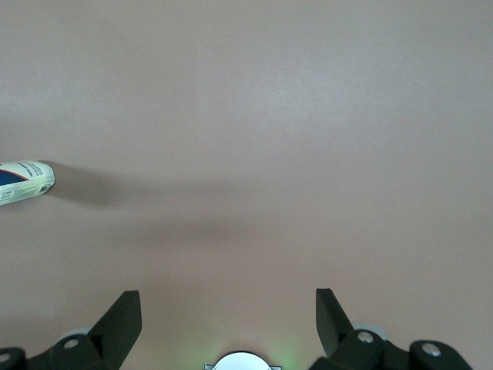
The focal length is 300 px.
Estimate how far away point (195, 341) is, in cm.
70.1
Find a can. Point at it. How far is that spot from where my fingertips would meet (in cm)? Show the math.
Where the fingertips would meet: at (228, 294), depth: about 16.4 cm
Can: at (25, 182), depth: about 54.8 cm
Ahead = object depth - fingertip depth = 54.8 - 16.4 = 38.4 cm
Right of the fingertips: about -40.3 cm
Down from the fingertips: about -6.7 cm
Distance = sqrt(ahead^2 + right^2 + down^2) = sqrt(38.4^2 + (-40.3)^2 + (-6.7)^2) = 56.1 cm
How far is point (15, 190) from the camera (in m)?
0.526
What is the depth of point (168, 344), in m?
0.704
